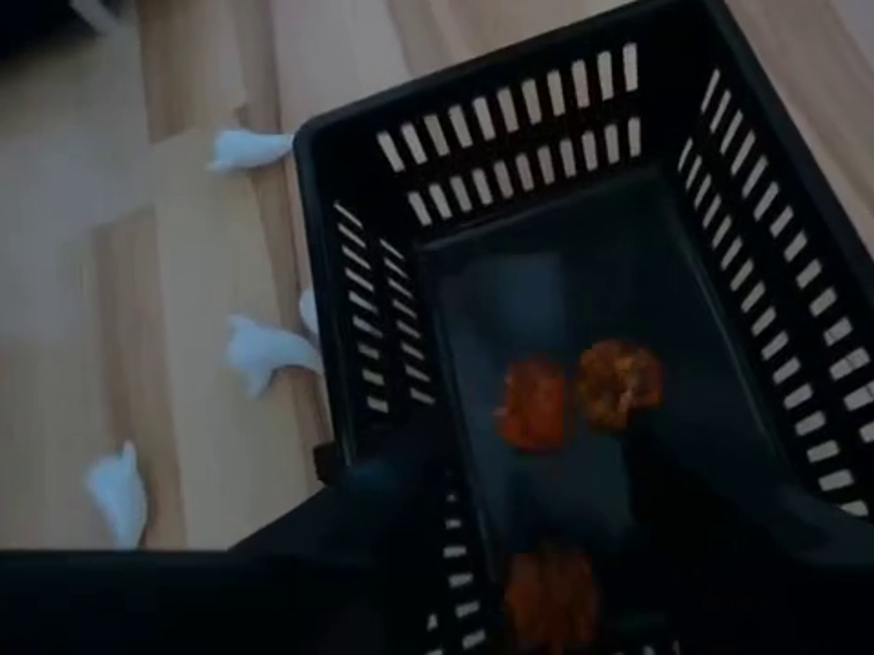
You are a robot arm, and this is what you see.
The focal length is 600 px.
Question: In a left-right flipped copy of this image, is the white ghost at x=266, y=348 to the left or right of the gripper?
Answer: right

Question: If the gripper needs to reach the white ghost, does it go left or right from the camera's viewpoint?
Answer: left

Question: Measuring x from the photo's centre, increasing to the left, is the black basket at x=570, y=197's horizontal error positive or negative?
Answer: negative

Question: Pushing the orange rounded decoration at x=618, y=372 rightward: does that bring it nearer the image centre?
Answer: no

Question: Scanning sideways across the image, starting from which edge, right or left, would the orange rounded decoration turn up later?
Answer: left

